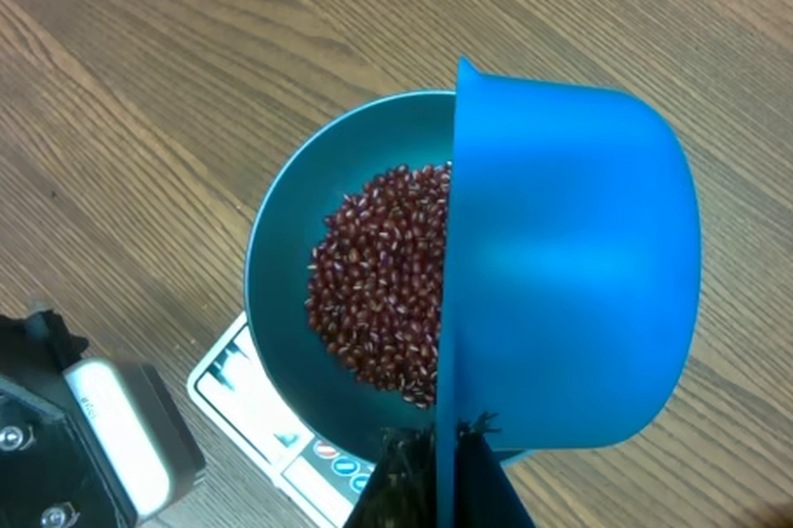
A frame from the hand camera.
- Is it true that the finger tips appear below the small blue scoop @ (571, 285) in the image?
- Yes
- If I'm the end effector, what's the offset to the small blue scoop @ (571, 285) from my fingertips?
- Right by 0.8 inches, up by 1.0 inches, forward by 0.6 inches
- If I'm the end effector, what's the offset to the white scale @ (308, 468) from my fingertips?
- Left by 3.3 inches, down by 7.0 inches, forward by 6.7 inches
